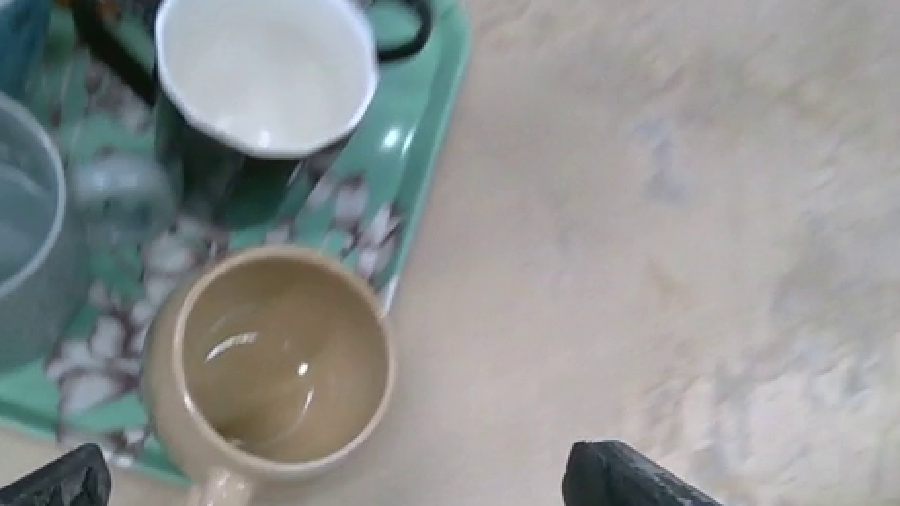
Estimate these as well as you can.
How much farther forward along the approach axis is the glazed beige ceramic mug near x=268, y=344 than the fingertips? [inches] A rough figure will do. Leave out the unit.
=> 7
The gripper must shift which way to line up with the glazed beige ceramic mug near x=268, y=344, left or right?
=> left
